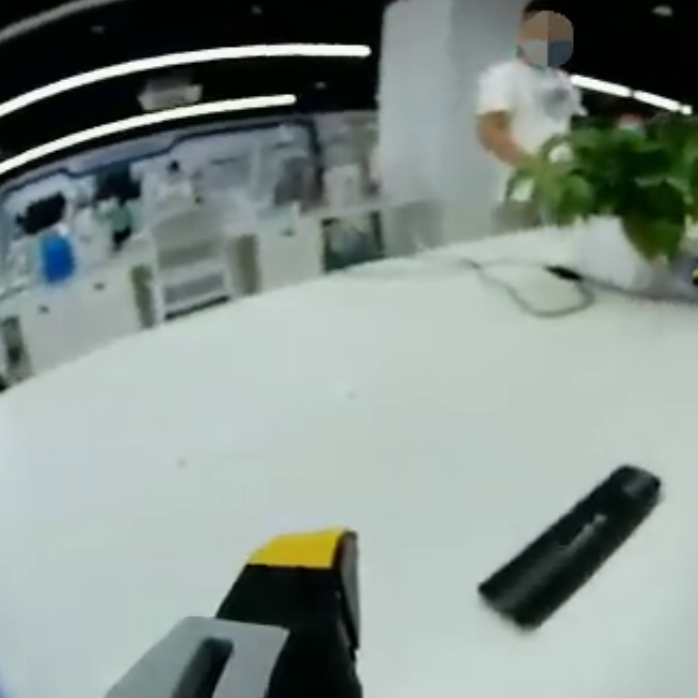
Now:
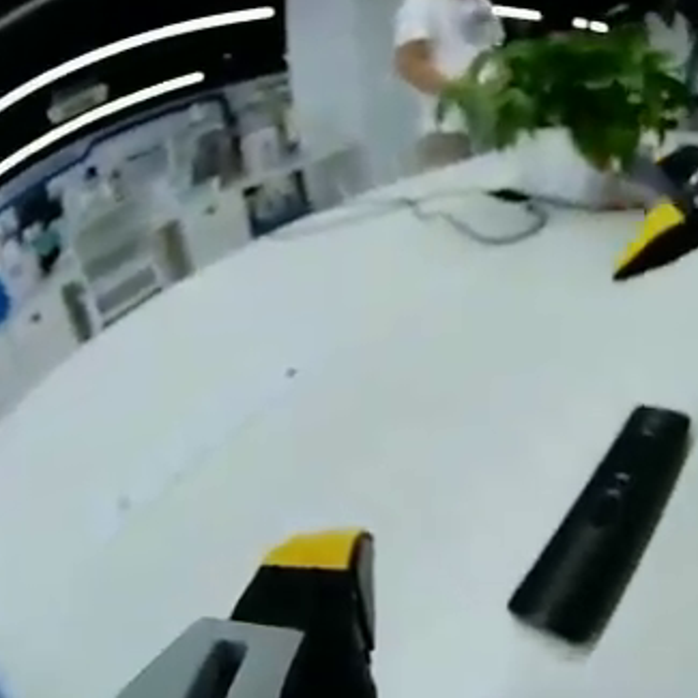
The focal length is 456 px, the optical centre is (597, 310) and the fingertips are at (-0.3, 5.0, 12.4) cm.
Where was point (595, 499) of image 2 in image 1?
[568, 527]
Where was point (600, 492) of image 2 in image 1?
[572, 523]
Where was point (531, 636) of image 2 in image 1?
[492, 616]
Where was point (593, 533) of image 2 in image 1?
[560, 551]
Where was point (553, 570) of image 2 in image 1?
[521, 569]
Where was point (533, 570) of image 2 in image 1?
[506, 566]
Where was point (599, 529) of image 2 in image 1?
[566, 549]
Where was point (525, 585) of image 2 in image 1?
[497, 576]
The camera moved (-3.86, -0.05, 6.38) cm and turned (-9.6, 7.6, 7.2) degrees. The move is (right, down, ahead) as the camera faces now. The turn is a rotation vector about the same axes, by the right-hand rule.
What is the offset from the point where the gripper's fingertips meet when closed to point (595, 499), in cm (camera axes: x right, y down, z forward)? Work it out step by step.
Match in image 1: (568, 527)
Lens distortion: significant, but it mostly cancels in the depth
Without the rotation = (568, 527) rotated by (9.6, -7.6, -7.2) degrees = (532, 447)
Parallax in x = 532 - 595 = -63 px
Pixels from centre = 532 - 597 = -65 px
Depth = (focal length · move right - pixels from centre · move ahead) / parallax = (456 · (-3.86) - (-65) · 6.38) / (-63) = (-1760.16 - (-414.7)) / (-63) = -1345.46 / (-63) = 21.4 cm
Right of the camera ≈ -0.1 cm
Down from the camera ≈ 9.4 cm
Offset = (right, down, depth) - fingertips = (-0.1, 9.4, 21.4) - (-0.3, 5.0, 12.4) = (0.2, 4.4, 9.0) cm
Would the fingertips close on that exact spot? no
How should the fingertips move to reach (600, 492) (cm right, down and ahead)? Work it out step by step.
Match in image 1: (572, 523)
Lens distortion: significant, but it mostly cancels in the depth
Without the rotation = (572, 523) rotated by (9.6, -7.6, -7.2) degrees = (535, 443)
Parallax in x = 535 - 600 = -65 px
Pixels from centre = 535 - 597 = -62 px
Depth = (focal length · move right - pixels from centre · move ahead) / parallax = (456 · (-3.86) - (-62) · 6.38) / (-65) = (-1760.16 - (-395.56)) / (-65) = -1364.6 / (-65) = 21.0 cm
Right of the camera ≈ 0.1 cm
Down from the camera ≈ 8.9 cm
Offset = (right, down, depth) - fingertips = (0.1, 8.9, 21.0) - (-0.3, 5.0, 12.4) = (0.4, 3.9, 8.6) cm
Would the fingertips close on that exact spot? no
